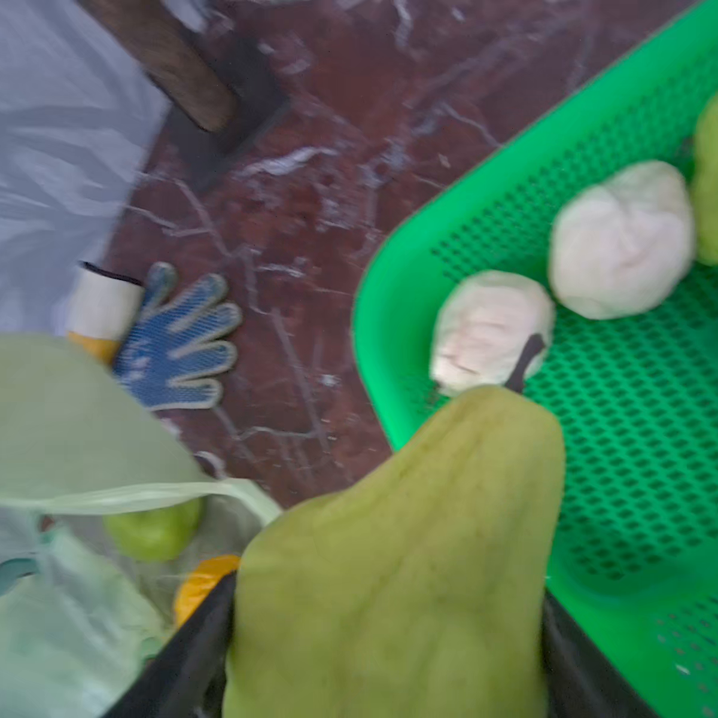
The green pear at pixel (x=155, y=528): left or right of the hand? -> left
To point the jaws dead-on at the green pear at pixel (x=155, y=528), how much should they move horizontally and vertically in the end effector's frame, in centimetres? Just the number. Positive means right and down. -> [-17.9, 16.8]
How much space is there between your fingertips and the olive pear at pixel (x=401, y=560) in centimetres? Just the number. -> 2.2
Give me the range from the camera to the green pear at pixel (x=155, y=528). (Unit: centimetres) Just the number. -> 32.3
